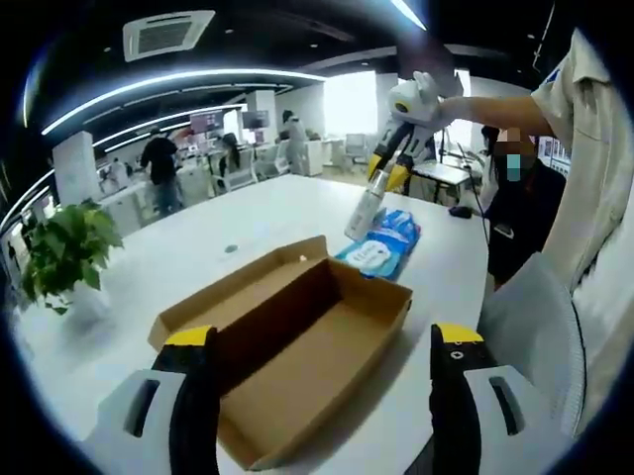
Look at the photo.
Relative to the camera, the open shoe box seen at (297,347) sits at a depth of 28.5 centimeters.
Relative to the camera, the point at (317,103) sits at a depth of 498.2 centimeters.
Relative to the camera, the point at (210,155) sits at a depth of 282.6 centimeters.
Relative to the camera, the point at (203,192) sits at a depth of 270.2 centimeters.
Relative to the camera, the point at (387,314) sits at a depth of 30.7 centimeters.
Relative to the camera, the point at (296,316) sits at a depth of 31.2 centimeters.
